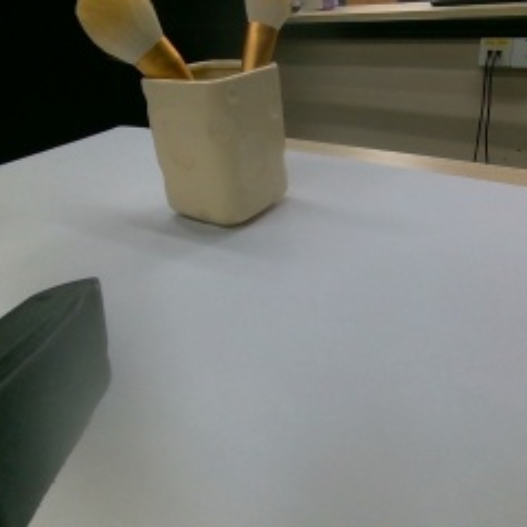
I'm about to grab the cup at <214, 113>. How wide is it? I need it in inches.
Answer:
~4 in
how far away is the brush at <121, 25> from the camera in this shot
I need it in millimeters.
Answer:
~311 mm
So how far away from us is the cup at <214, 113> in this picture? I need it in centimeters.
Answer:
~32 cm
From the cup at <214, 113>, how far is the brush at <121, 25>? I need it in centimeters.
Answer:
~8 cm
